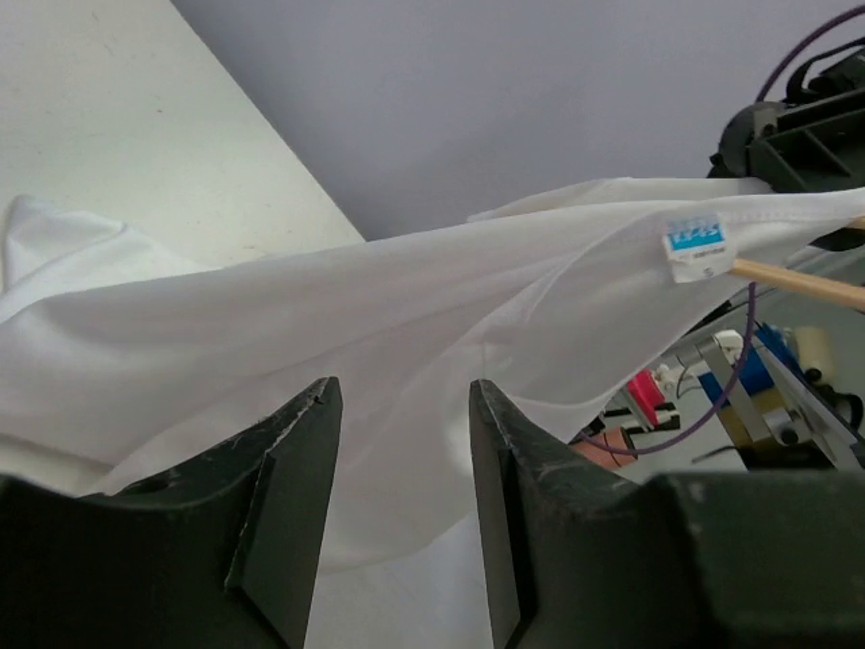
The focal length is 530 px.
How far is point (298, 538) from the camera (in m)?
0.110
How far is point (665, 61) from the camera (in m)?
0.667
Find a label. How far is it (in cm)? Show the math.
Pixel: (700, 253)
Edge pixels: (691, 218), (708, 278)
Size in pixels = √((708 − 691)² + (278 − 218)²) = 62 px
True size ≈ 2.7 cm
Depth = focal length × true size / size in pixels = 530 × 2.7 / 62 = 23.1 cm
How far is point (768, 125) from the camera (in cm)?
29.7
